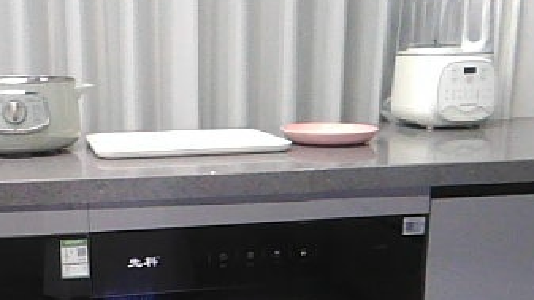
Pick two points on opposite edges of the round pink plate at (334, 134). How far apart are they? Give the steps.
Physical size: about 17.6 cm
Edge pixels: (284, 134), (374, 134)
Apparent size = 374 - 284 = 90 px
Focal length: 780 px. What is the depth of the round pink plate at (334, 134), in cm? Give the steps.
Depth = focal length * physical size / apparent size = 780 * 17.6 / 90 = 152.5 cm
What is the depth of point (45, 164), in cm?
135.1
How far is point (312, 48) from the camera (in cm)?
191.4
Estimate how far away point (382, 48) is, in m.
1.927
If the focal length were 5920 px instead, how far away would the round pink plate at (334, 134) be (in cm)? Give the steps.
Depth = focal length * physical size / apparent size = 5920 * 17.6 / 90 = 1157.7 cm
